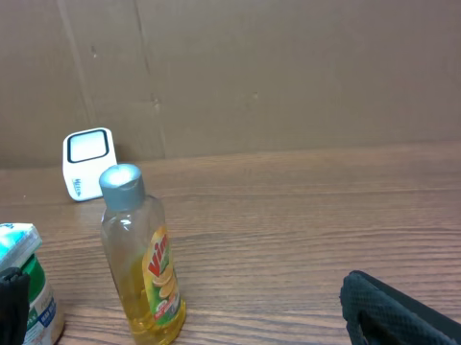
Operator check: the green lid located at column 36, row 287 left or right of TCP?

Looks like left.

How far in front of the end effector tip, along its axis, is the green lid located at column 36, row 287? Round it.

The green lid located at column 36, row 287 is 0.13 m ahead.

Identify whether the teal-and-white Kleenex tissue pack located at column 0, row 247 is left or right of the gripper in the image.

That's left.

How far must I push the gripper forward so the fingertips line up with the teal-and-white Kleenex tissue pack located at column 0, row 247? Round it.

Still 0.13 m.

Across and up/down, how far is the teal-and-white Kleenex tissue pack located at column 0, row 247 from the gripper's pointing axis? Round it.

You'd move 0.16 m to the left and 0.09 m down.

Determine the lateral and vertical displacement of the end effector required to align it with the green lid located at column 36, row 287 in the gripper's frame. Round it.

To line the gripper up with the green lid located at column 36, row 287 in its own frame, it should move 0.13 m to the left and 0.13 m down.

